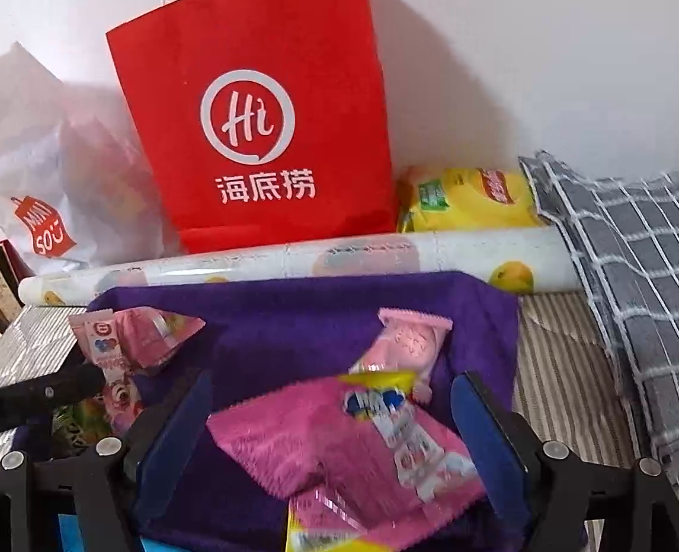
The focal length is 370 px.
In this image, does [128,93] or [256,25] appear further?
[128,93]

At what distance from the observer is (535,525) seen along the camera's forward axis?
0.167 feet

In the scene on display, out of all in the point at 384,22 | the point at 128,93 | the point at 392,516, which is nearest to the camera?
the point at 392,516

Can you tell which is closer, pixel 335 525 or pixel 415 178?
pixel 335 525

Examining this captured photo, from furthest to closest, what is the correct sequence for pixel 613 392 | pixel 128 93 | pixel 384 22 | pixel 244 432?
1. pixel 384 22
2. pixel 128 93
3. pixel 613 392
4. pixel 244 432

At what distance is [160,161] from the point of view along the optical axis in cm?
30.5

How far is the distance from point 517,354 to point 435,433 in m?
0.129

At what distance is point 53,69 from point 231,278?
15.90 inches

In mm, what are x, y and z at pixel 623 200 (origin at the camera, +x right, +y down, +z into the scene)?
(275, -73, 270)

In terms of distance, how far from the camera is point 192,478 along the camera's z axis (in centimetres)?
19.5

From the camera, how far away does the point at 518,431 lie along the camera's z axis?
77 millimetres

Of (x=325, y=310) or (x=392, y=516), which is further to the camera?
(x=325, y=310)

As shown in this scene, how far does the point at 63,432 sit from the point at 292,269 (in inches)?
8.53

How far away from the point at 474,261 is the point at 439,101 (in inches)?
7.38

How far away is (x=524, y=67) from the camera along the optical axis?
302mm

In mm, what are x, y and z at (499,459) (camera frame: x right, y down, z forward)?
(39, 44, 75)

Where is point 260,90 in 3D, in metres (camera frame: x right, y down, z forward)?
(-0.060, -0.144, 0.253)

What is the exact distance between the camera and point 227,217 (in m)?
0.340

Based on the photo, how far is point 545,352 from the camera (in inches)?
9.37

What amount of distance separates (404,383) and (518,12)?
36.1cm

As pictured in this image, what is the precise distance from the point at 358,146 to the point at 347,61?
69 millimetres

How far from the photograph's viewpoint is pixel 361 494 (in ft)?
0.402

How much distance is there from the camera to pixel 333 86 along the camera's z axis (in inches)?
9.59
